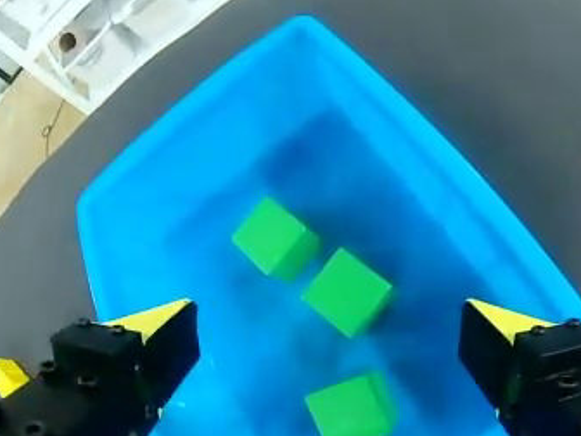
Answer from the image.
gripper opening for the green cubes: 3.1 centimeters
